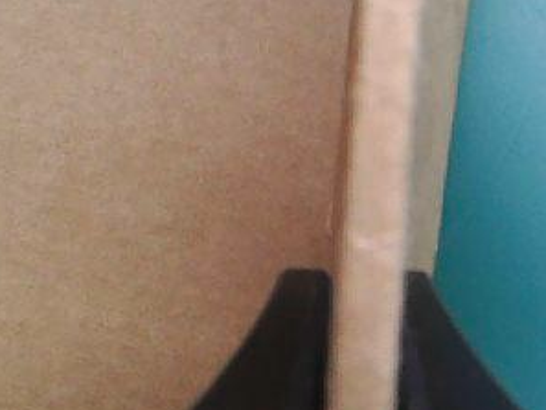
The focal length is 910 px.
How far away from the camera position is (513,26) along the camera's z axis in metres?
0.190

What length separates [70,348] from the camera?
0.202 meters

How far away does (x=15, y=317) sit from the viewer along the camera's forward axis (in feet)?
0.669

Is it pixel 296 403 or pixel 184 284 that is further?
pixel 184 284

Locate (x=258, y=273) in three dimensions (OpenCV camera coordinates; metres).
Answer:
(-0.003, 0.014, 0.192)

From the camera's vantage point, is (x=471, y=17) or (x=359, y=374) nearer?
(x=359, y=374)

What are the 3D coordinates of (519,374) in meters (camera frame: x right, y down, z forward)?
(0.052, 0.036, 0.195)

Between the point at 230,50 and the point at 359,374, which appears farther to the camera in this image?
the point at 230,50

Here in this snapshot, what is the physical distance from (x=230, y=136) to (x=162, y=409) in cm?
5.9

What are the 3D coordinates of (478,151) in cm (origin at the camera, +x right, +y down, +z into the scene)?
(4.4, -1.1, 19.4)

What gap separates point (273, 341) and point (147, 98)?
0.103 m

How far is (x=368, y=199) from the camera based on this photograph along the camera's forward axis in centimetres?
8.6

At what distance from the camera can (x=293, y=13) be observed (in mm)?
184

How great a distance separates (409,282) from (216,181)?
3.21 inches

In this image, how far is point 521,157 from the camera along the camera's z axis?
0.629 feet

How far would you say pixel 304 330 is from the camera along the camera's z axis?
103 mm

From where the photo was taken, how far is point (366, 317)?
0.087 metres

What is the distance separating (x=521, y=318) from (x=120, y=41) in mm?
103

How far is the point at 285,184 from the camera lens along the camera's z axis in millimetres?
188
